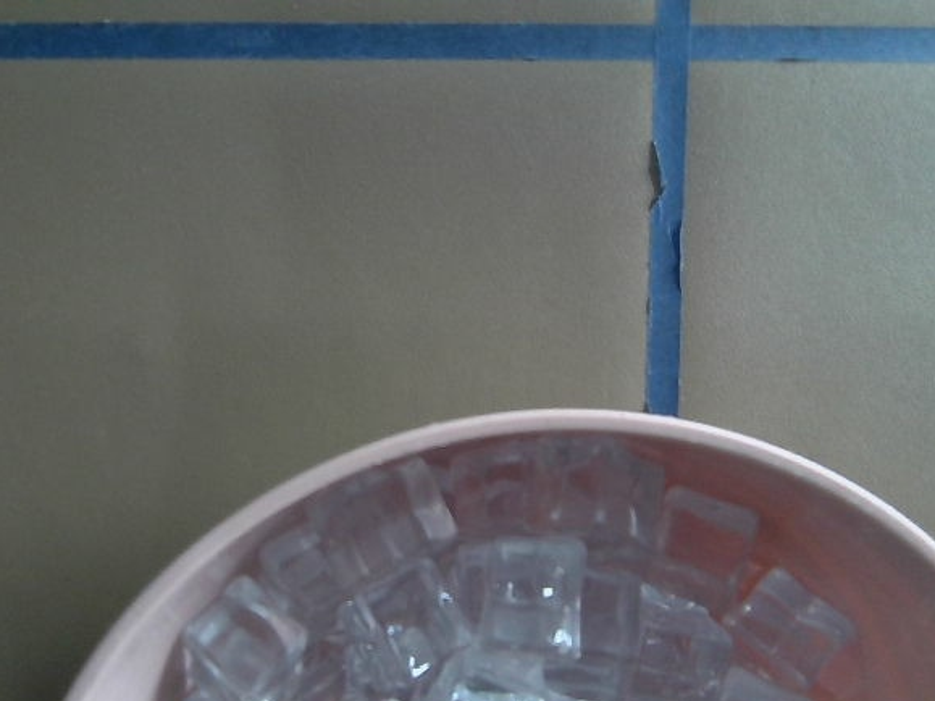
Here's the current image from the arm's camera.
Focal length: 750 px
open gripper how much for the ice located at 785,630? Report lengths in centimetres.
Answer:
About 2.4 centimetres
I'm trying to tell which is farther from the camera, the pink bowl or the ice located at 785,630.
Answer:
The ice
